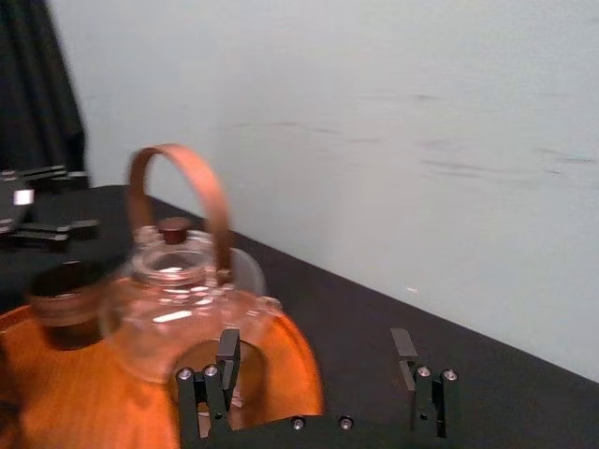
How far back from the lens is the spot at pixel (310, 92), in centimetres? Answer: 44.6
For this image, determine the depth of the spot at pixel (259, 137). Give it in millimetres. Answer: 527
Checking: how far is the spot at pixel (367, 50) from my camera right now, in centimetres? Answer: 38.5
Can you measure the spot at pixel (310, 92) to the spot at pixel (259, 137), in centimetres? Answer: 11.3
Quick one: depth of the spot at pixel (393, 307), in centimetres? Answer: 42.2
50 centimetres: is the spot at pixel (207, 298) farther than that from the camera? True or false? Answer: False.
